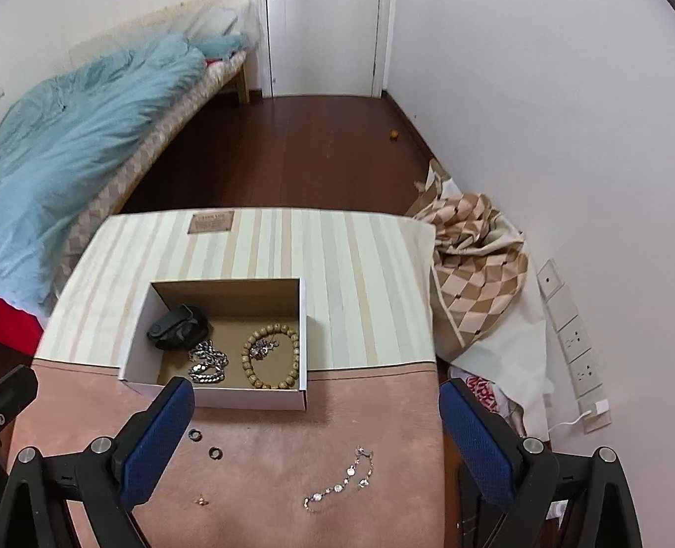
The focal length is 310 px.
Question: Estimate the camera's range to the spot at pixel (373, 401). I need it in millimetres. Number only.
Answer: 302

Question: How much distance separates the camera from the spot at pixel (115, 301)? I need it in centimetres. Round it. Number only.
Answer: 35

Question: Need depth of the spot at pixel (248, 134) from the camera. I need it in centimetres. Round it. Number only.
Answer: 163

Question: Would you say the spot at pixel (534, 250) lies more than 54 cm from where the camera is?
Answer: Yes

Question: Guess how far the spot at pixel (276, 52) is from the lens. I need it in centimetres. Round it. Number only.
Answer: 180

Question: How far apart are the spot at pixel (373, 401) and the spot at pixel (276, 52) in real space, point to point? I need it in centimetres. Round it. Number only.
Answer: 238

